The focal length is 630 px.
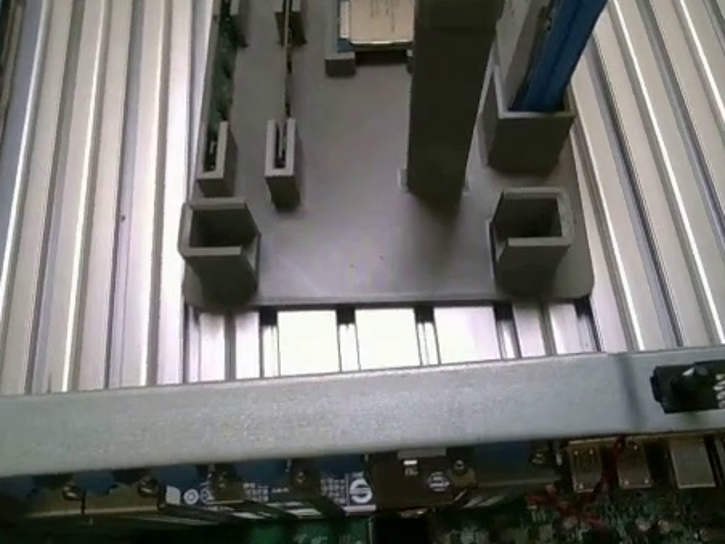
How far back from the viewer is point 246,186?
1.138 ft

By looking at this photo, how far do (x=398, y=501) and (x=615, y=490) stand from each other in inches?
5.39

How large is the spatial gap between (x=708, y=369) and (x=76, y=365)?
28.9 centimetres

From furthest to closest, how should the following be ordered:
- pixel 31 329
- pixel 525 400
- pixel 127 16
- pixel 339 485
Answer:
pixel 127 16
pixel 31 329
pixel 339 485
pixel 525 400

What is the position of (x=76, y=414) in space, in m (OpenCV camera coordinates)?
(-0.059, 0.029, 0.127)

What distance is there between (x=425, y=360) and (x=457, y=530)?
0.274ft

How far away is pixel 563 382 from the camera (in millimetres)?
127

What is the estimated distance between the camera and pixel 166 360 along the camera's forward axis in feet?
1.029

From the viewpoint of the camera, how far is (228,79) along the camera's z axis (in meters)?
0.372

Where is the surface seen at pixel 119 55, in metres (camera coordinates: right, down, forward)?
(-0.154, -0.137, 0.398)

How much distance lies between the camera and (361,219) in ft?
1.111

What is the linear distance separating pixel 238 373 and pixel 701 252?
0.808 ft

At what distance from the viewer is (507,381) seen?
127 millimetres

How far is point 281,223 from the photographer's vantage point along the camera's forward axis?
339mm

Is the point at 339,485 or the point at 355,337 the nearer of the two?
the point at 339,485

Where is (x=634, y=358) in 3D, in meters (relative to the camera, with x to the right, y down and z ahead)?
(0.056, 0.018, 0.129)

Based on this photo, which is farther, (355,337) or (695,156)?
(695,156)

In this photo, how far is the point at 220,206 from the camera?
0.300 metres

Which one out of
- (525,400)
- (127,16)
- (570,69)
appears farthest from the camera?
(127,16)

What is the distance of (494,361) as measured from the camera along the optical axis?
12.9cm

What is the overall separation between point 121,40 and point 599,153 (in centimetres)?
30.1

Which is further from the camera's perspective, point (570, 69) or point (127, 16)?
point (127, 16)

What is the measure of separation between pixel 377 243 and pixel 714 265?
17.4 centimetres
